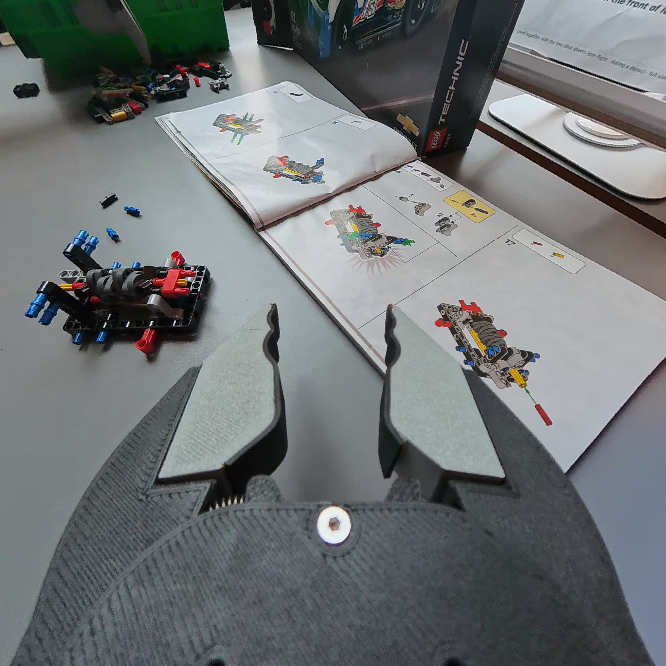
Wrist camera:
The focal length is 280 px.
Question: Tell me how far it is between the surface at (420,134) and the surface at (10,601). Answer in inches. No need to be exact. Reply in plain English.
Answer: ~17 inches

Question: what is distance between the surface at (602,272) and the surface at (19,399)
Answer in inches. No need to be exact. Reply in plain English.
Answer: Best guess: 16 inches.

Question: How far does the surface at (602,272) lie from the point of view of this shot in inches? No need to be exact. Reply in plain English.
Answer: 8 inches or so.

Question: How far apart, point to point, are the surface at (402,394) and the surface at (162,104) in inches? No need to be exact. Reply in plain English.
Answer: They're about 20 inches apart.

